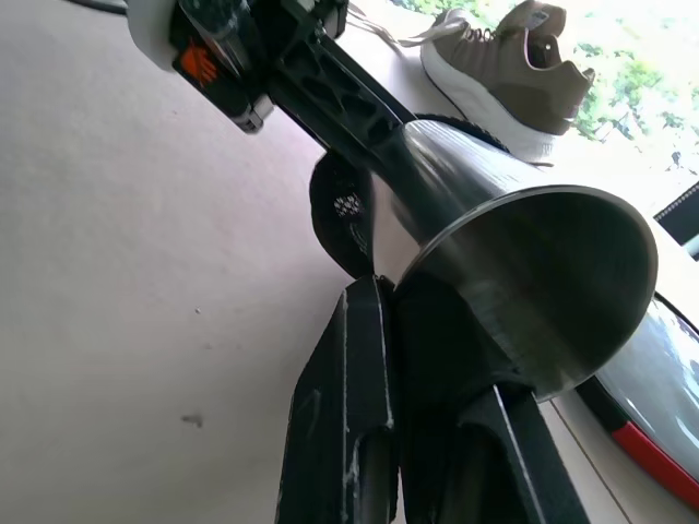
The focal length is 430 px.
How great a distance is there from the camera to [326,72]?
13.4cm

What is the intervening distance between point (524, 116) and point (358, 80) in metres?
0.32

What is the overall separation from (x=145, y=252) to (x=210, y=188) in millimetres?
60

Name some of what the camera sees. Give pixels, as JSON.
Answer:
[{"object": "metal cup", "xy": [513, 274]}]

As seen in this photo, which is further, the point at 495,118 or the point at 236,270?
the point at 495,118

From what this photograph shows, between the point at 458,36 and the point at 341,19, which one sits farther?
the point at 458,36

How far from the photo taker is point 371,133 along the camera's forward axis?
125 millimetres

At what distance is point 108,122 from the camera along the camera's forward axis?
0.25 metres

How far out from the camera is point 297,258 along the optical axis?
0.24 meters

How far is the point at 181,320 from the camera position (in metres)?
0.19

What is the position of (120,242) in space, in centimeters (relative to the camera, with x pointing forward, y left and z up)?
(20.0, 10.3, 0.9)

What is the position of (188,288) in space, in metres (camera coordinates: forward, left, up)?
(0.198, 0.071, -0.012)

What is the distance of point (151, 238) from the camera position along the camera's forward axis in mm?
208

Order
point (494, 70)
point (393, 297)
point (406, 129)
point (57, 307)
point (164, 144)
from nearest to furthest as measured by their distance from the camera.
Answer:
point (393, 297)
point (406, 129)
point (57, 307)
point (164, 144)
point (494, 70)

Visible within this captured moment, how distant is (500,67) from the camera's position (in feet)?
1.35

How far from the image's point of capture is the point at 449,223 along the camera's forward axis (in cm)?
7.9

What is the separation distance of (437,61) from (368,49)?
0.08m

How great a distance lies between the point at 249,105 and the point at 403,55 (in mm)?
401
